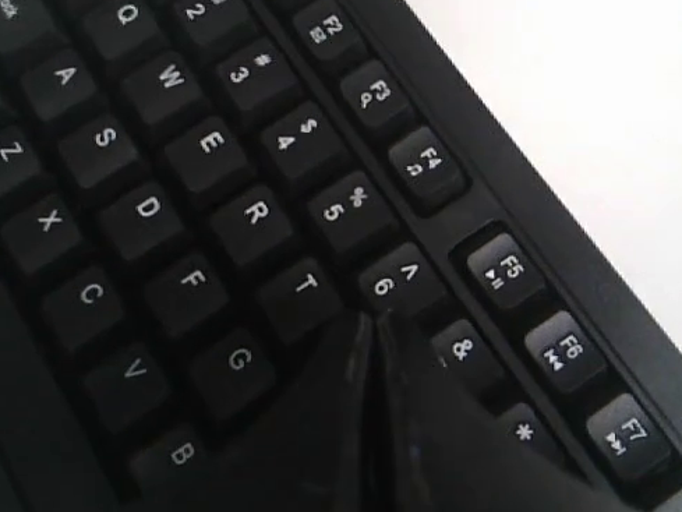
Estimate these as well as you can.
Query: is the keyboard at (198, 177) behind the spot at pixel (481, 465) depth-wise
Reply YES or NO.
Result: YES.
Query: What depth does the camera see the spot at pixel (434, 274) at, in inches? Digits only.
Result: 5.6
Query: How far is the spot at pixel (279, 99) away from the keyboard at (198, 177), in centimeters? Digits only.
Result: 2.5
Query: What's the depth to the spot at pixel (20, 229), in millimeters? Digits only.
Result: 151
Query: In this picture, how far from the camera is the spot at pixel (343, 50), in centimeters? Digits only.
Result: 15.2
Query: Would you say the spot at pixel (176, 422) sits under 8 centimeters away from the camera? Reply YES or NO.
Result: NO.
